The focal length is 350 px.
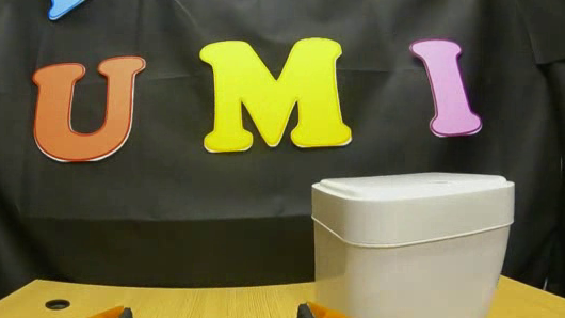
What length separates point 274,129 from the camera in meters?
0.75

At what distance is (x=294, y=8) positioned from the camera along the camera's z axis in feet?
2.58

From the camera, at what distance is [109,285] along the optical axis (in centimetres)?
66.5

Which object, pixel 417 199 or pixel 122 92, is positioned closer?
pixel 417 199

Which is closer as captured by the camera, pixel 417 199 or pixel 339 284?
pixel 417 199

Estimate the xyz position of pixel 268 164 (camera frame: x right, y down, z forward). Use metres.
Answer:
(-0.031, 0.014, 0.743)

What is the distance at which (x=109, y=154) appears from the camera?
2.267ft

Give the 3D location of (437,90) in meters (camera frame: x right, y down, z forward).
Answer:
(0.399, -0.196, 0.787)

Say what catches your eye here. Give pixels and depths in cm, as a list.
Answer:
- garbage bin [408,258]: 26.3 cm

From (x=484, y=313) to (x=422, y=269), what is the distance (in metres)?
0.13

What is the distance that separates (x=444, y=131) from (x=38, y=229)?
1.02 metres

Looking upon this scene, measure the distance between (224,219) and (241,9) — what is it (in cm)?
57.5

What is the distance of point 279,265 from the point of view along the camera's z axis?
71.3 centimetres

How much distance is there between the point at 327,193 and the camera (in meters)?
0.34

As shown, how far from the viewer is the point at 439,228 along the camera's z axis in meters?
0.26

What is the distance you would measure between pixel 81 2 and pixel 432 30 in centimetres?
95.1

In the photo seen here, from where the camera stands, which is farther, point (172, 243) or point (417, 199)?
point (172, 243)

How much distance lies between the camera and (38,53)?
68.6cm
